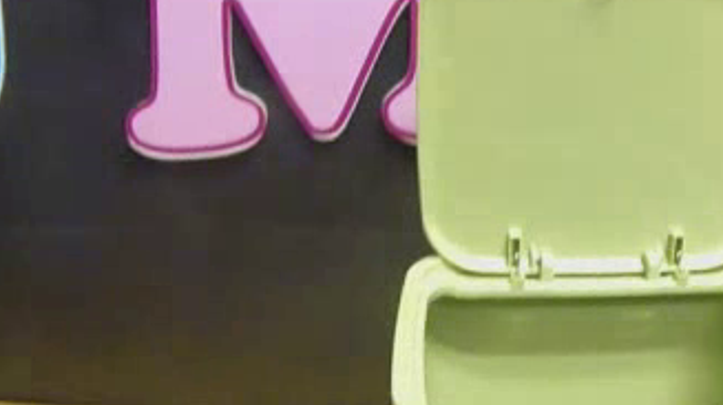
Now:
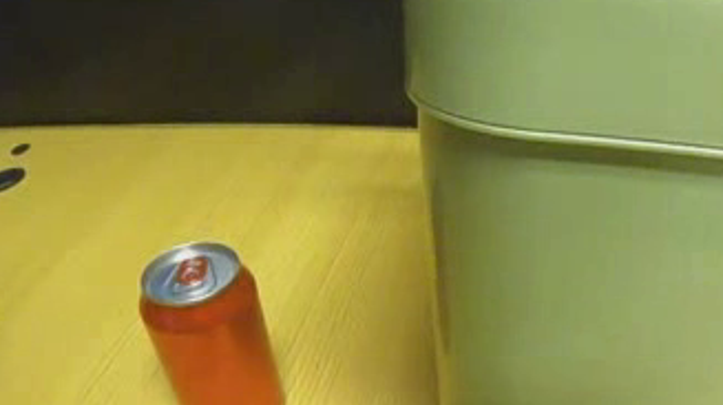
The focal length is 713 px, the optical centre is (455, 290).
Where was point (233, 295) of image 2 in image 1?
out of view
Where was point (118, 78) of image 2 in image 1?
[53, 361]
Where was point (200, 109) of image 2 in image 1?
[134, 394]
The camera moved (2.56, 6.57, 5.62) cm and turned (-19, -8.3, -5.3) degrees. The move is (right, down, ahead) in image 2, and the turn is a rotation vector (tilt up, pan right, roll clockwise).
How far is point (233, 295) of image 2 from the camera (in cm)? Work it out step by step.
Same point in image 1: out of view, so can't triangulate
Depth ~ 34.3 cm
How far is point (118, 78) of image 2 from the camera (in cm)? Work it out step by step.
Same point in image 1: (53, 361)
Lens distortion: too large to triangulate
Depth ~ 62.8 cm
